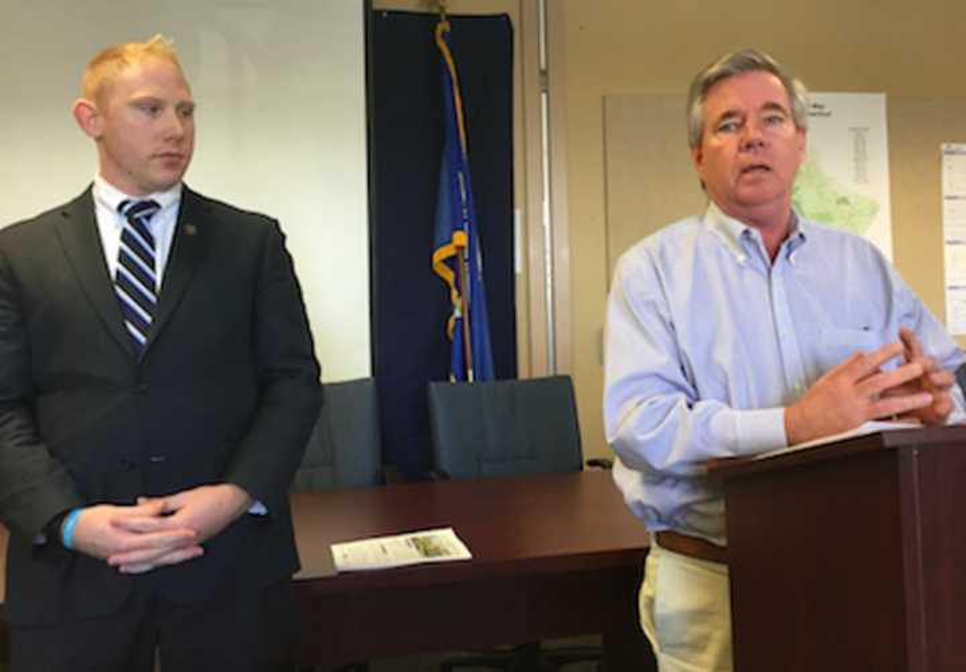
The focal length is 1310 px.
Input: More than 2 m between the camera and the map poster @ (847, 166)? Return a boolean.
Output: True
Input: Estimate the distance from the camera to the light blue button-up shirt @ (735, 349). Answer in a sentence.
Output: It's roughly 2.04 m from the lens.
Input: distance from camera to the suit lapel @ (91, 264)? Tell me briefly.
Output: Roughly 2.03 m from the viewpoint.
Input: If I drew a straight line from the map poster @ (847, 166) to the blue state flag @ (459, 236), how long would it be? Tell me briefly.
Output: ~1.44 m
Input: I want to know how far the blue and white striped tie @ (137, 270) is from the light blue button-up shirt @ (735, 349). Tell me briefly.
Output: approx 0.94 m
